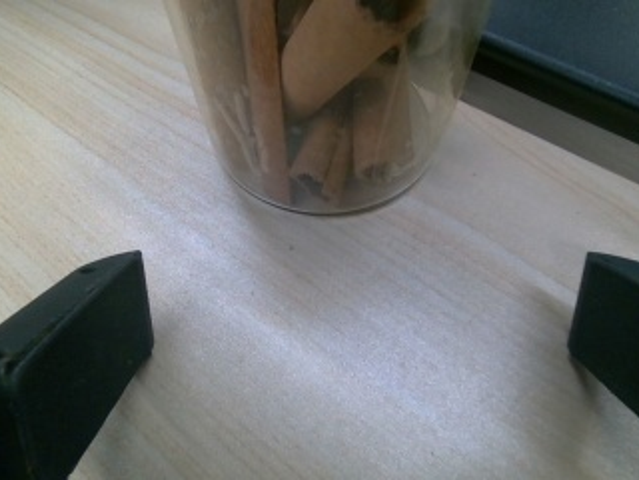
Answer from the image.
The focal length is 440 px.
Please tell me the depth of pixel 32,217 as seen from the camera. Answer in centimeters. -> About 11.1 cm
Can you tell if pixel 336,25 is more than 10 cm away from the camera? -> No
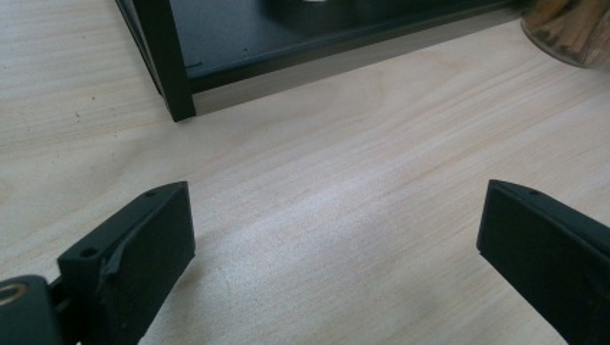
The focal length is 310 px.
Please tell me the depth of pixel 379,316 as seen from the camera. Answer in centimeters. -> About 10.9 cm
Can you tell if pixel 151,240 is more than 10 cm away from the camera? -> No
